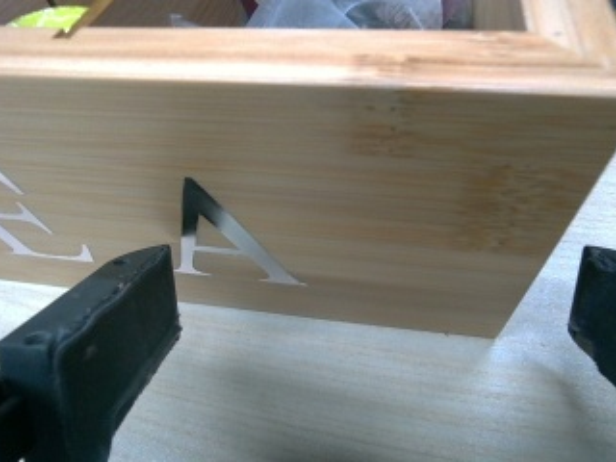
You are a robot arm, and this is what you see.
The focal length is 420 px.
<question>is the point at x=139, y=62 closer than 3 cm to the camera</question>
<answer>No.</answer>
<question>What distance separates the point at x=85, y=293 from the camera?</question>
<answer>Depth: 6.7 cm.</answer>
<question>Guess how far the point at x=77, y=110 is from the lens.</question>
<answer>6.6 cm, roughly.</answer>
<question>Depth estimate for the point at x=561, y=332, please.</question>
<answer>It's about 10.2 cm away.</answer>
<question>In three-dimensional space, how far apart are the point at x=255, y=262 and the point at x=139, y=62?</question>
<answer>Best guess: 4.7 cm.</answer>
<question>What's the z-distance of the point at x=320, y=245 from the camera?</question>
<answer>Around 8.3 cm.</answer>
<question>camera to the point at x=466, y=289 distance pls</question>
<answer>Its depth is about 8.6 cm.</answer>
